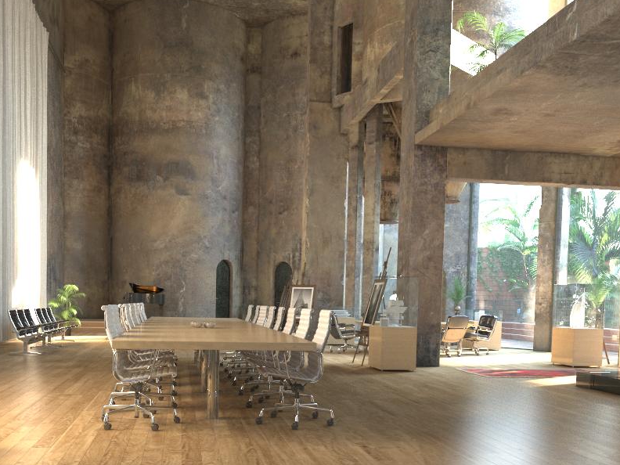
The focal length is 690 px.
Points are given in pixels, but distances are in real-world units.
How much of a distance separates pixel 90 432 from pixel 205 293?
1966cm

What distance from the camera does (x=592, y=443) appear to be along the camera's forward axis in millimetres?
5407

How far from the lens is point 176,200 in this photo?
2479 cm

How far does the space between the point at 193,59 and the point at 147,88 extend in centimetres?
192

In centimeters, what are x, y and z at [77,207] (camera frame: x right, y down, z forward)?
(-823, -89, 2458)

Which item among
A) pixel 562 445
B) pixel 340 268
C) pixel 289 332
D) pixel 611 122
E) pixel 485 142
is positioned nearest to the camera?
pixel 562 445

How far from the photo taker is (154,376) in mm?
5543

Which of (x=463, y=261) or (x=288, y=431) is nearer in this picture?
(x=288, y=431)

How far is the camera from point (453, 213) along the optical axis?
19.3m

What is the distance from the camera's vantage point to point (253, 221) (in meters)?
27.2

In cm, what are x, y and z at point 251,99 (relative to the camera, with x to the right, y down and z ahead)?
(-226, -503, 2766)

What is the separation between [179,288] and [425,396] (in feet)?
57.6

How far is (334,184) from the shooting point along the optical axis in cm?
1923

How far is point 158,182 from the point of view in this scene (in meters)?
24.8

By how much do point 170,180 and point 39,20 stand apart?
683cm

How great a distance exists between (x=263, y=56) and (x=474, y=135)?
1741cm

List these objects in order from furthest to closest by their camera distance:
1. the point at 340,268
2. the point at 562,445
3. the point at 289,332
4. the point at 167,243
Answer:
the point at 167,243
the point at 340,268
the point at 289,332
the point at 562,445

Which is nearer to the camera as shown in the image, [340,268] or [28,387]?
[28,387]

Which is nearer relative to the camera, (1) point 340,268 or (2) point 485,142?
(2) point 485,142

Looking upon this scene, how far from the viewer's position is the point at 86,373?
31.4 ft

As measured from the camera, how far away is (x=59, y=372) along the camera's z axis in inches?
381

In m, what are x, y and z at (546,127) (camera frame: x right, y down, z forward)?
(3.64, -1.57, 11.10)

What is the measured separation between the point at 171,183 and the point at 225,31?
19.3 feet
